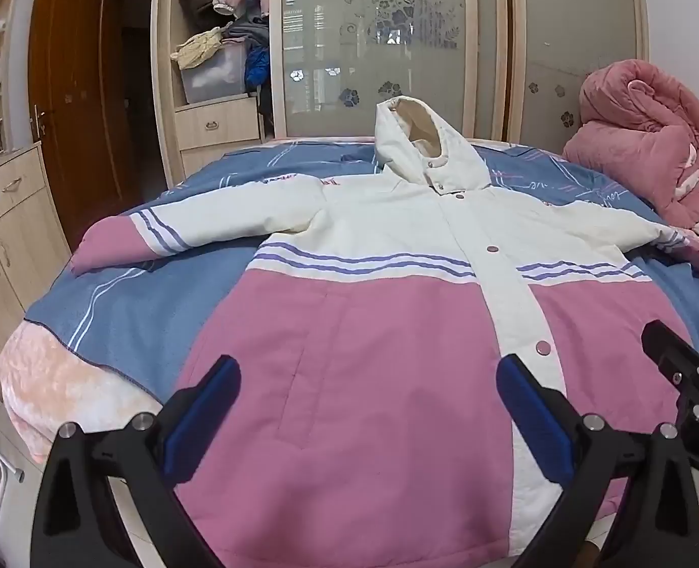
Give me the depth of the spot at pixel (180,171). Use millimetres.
1296mm

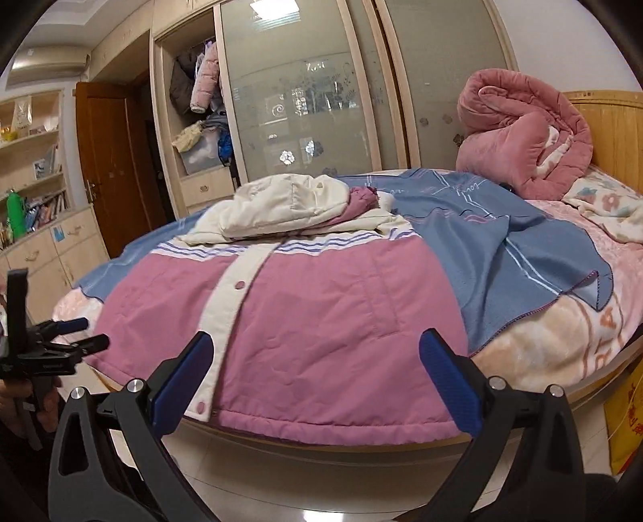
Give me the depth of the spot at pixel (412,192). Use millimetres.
715mm

